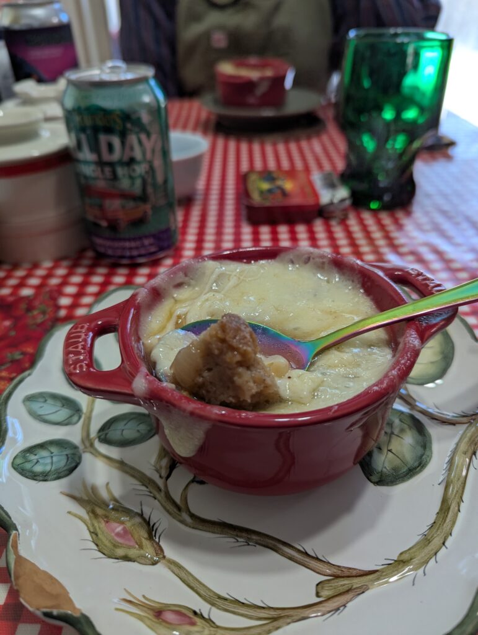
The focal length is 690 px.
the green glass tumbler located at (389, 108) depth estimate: 49.7 cm
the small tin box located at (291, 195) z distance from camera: 50.7 cm
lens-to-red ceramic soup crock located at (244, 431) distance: 27.5 cm
